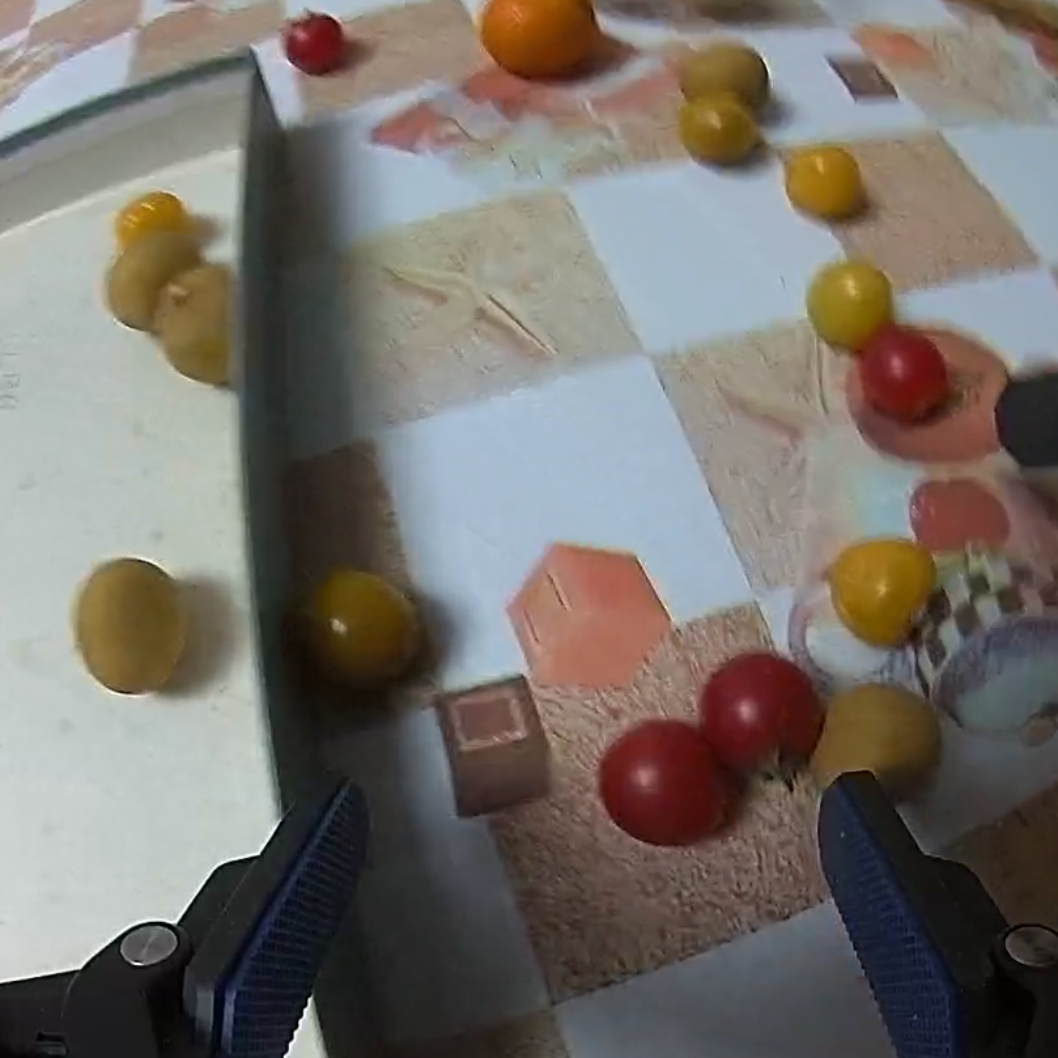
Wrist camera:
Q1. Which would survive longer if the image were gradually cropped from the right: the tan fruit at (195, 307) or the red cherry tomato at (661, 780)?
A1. The tan fruit

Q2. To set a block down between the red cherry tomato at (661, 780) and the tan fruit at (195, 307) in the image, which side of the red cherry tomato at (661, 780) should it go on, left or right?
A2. Left

